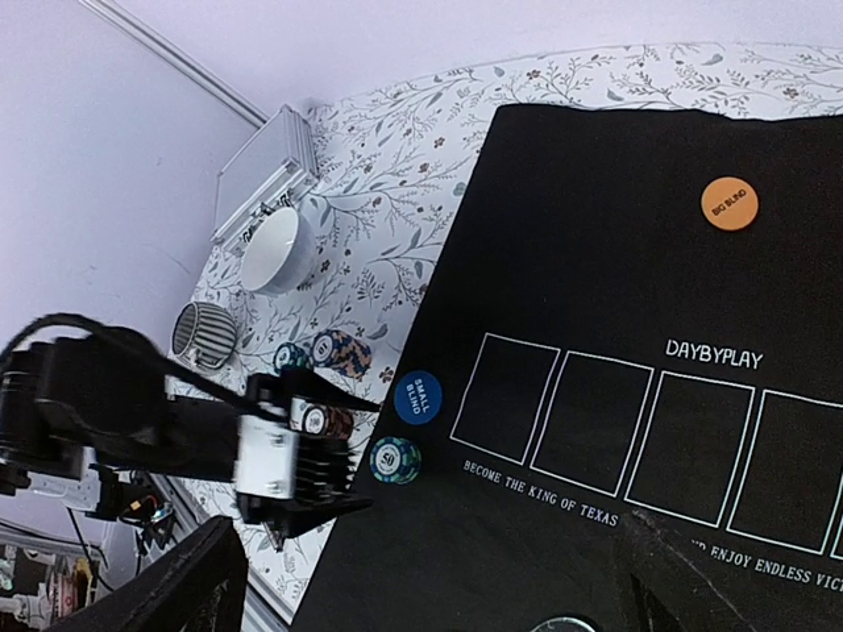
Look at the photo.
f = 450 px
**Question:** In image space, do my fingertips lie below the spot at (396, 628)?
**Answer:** No.

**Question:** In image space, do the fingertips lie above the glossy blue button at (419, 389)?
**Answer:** No.

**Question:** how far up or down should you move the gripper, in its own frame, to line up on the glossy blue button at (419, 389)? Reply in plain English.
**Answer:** You'd move 14 cm down.

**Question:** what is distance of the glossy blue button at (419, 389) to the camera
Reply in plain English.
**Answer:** Approximately 40 cm.

